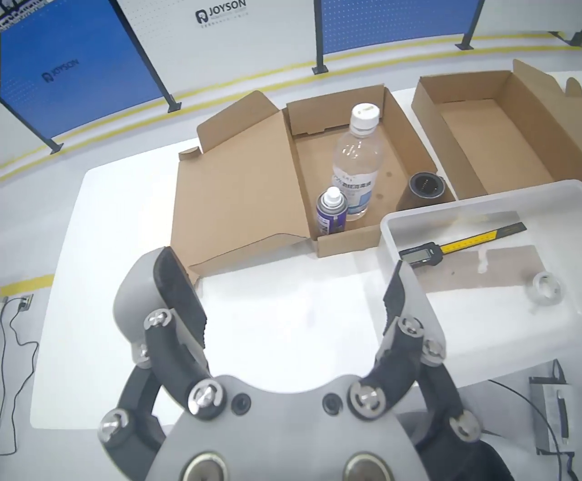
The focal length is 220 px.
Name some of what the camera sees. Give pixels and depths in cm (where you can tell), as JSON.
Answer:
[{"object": "caliper", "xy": [455, 246], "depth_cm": 33.3}, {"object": "white ring", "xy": [546, 287]}, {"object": "upright clear bottle", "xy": [357, 165]}, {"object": "clear plastic bin", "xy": [455, 210]}, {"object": "small spray can", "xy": [332, 210], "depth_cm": 29.1}]

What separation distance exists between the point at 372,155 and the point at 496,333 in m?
0.301

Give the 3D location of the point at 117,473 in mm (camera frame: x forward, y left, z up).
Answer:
(941, 843, -1102)

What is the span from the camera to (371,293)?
1.098 feet

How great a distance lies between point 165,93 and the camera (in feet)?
6.650

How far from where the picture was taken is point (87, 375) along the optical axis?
0.347 metres

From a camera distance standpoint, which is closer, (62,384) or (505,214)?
(505,214)

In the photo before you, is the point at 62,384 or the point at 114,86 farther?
the point at 114,86

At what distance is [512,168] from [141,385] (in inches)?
23.96

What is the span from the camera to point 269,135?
0.431 m

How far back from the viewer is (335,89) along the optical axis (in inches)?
72.57

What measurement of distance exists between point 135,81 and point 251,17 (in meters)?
1.196

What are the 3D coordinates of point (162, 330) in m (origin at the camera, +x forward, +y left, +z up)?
(0.080, 0.047, -0.030)

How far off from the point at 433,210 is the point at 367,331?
187mm

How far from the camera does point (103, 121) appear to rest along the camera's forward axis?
2169mm

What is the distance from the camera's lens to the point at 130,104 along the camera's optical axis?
2.080 metres

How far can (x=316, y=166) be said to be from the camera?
1.476ft

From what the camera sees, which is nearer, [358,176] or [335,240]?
[358,176]
